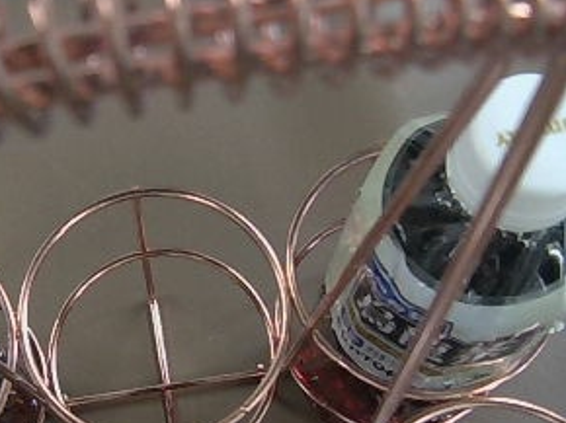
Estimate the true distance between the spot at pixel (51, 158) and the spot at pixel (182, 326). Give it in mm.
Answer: 106
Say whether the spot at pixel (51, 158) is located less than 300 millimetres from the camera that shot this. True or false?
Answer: False.
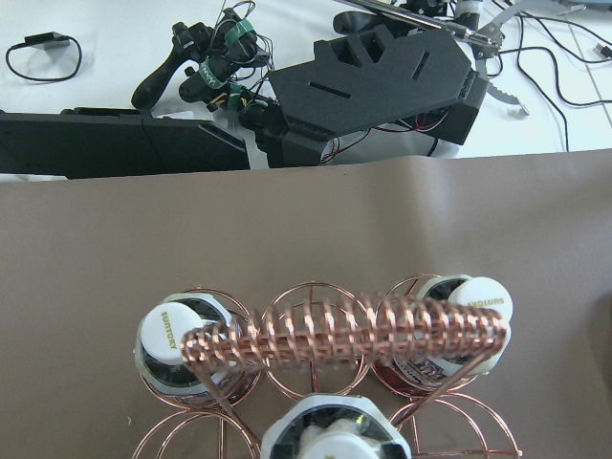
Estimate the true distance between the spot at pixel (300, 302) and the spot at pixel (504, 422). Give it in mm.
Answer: 218
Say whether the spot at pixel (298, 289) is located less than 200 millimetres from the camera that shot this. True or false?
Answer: False.
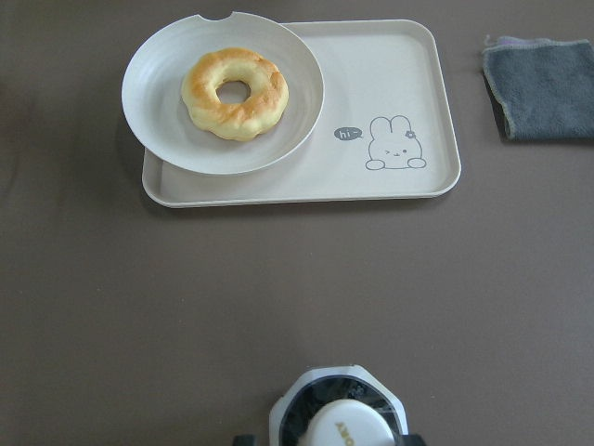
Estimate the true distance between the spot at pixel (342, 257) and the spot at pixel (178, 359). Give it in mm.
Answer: 181
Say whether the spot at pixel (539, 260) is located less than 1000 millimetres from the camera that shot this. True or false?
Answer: True.
